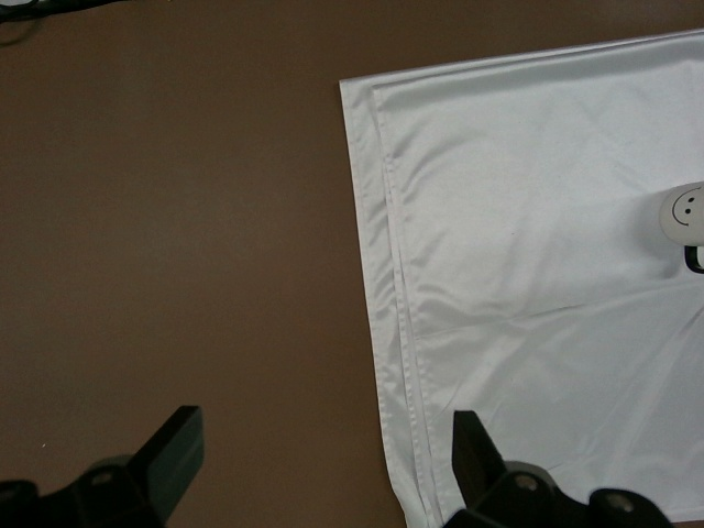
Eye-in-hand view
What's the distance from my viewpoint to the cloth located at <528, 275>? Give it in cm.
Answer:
60.9
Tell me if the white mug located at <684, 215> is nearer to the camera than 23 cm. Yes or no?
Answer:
No
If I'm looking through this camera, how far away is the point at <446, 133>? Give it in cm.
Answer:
59.5
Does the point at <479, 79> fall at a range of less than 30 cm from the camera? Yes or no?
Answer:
No
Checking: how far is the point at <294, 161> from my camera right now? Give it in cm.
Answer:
60.5
